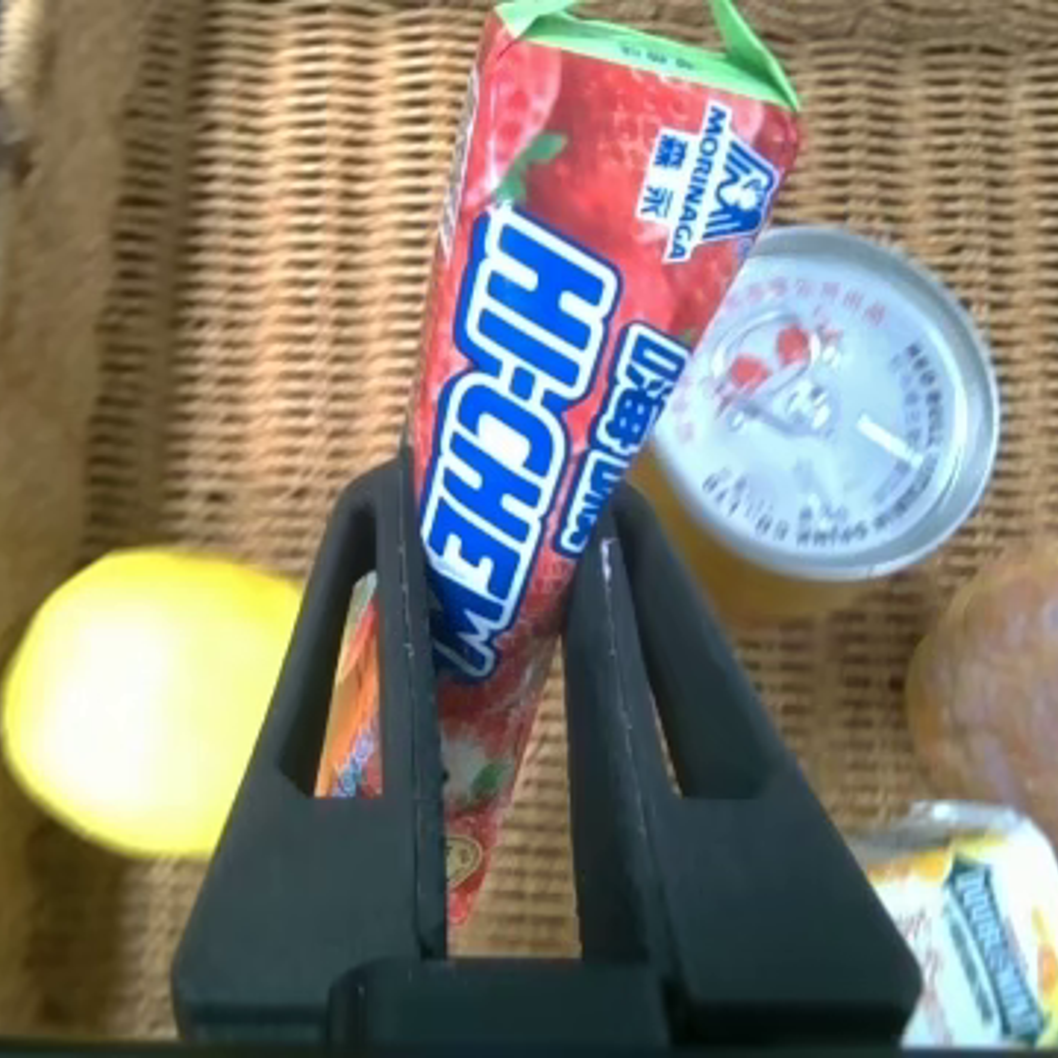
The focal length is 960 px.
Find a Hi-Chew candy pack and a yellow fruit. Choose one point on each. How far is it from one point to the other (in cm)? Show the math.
Hi-Chew candy pack: pixel (627, 151), depth ≈ 8.1 cm
Yellow fruit: pixel (148, 656), depth ≈ 17.8 cm
Difference in the image plane ≈ 8.7 cm
Depth difference = 17.8 − 8.1 = 9.7 cm
Distance = √(difference in the image plane² + depth difference²) = √(8.7² + 9.7²) = 13.0 cm
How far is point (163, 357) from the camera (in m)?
0.252
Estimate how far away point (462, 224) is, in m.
0.090
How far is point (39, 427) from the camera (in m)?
0.211
